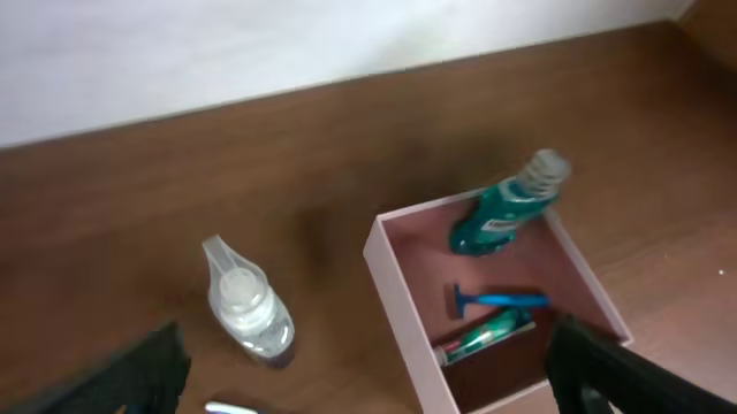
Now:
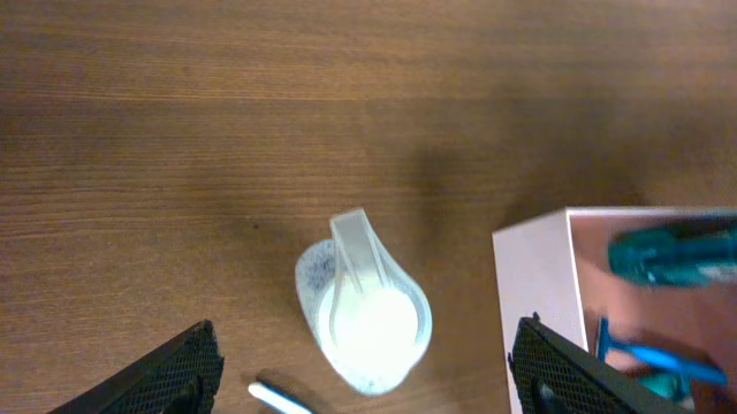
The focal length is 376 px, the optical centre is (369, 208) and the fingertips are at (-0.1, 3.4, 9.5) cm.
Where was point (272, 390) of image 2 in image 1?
[224, 404]
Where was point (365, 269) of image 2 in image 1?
[229, 268]
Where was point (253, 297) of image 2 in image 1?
[199, 345]
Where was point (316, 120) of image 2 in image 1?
[221, 212]
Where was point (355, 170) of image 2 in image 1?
[255, 238]
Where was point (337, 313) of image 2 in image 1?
[221, 294]
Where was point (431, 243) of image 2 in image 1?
[319, 271]
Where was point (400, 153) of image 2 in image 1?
[284, 219]
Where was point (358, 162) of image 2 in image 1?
[257, 232]
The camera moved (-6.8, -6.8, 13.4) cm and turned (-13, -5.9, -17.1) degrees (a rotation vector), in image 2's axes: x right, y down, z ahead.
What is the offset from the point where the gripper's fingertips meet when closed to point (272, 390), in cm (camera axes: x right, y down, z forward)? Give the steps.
Same point in image 1: (224, 404)
Lens distortion: small
Without the rotation = (224, 404) rotated by (13, 5.9, 17.1) degrees = (242, 263)
Disparity in y = 263 - 390 = -127 px
Pixels from centre = 263 - 208 = 55 px
Depth = (focal length × move down - pixels from centre × move ahead) / disparity = (376 × (-6.8) - 55 × 13.4) / (-127) = (-2556.8 - 737) / (-127) = -3293.8 / (-127) = 25.9 cm
Right of the camera ≈ -6.8 cm
Down from the camera ≈ 12.8 cm
Offset = (right, down, depth) - fingertips = (-6.8, 12.8, 25.9) - (-0.1, 3.4, 9.5) = (-6.7, 9.4, 16.4) cm
Between the fingers? no
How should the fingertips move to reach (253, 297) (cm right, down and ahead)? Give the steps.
Same point in image 1: (199, 345)
Lens distortion: small
Without the rotation = (199, 345) rotated by (13, 5.9, 17.1) degrees = (231, 207)
Disparity in y = 207 - 297 = -90 px
Pixels from centre = 207 - 208 = -1 px
Depth = (focal length × move down - pixels from centre × move ahead) / disparity = (376 × (-6.8) - (-1) × 13.4) / (-90) = (-2556.8 - (-13.4)) / (-90) = -2543.4 / (-90) = 28.3 cm
Right of the camera = (x - centre x) × depth / focal length = (253 - 369) × 28.3 / 376 = -8.7 cm
Down from the camera = (y - centre y) × depth / focal length = (297 - 208) × 28.3 / 376 = 6.7 cm
Offset = (right, down, depth) - fingertips = (-8.7, 6.7, 28.3) - (-0.1, 3.4, 9.5) = (-8.6, 3.3, 18.8) cm
Between the fingers? no
